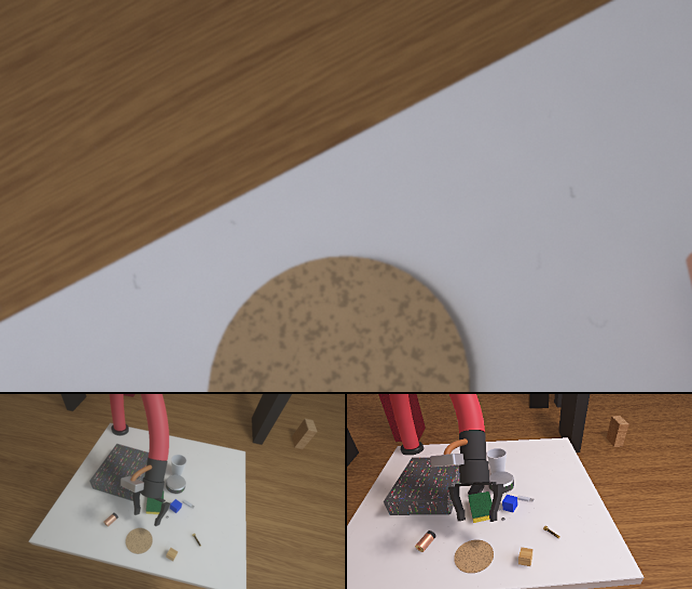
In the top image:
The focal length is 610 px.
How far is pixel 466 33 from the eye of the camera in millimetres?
1132

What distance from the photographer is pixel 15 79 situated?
1380mm

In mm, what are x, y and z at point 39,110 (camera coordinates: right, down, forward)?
(-666, -186, 1310)

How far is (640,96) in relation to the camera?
245mm

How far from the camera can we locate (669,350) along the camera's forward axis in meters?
0.199

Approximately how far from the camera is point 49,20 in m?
1.452

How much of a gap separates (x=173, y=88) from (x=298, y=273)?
1.088 m

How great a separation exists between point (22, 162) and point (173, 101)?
34.6cm

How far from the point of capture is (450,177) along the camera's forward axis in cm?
24.8

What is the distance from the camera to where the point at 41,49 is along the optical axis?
140.6 centimetres

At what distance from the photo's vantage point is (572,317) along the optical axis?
0.211m

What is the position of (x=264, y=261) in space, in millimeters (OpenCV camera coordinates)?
(-34, 27, 249)

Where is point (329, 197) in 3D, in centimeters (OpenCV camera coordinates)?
(-0.7, 0.1, 25.7)

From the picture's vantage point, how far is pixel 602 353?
20.3 cm
